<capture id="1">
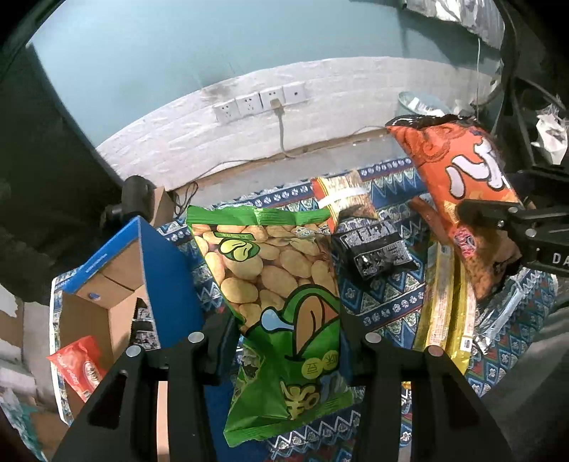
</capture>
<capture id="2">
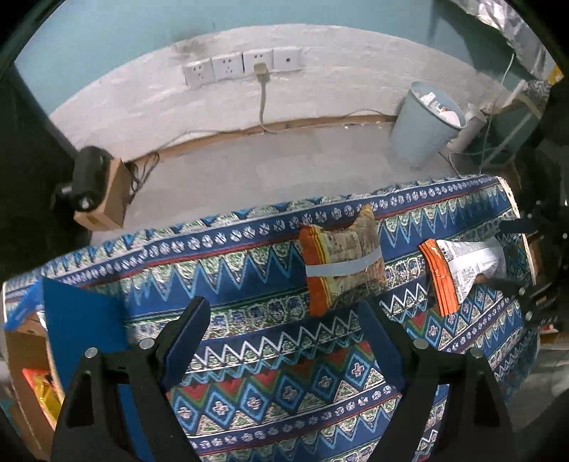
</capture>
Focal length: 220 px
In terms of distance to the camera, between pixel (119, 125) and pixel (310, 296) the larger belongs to pixel (119, 125).
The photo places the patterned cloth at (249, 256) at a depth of 21 centimetres.
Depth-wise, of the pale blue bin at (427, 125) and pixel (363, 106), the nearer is the pale blue bin at (427, 125).
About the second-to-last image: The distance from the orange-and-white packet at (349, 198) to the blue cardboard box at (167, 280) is 23 centimetres.
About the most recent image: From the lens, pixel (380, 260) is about 18 centimetres away.
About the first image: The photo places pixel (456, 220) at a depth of 12 centimetres.
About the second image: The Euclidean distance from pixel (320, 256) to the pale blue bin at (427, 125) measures 67 centimetres.
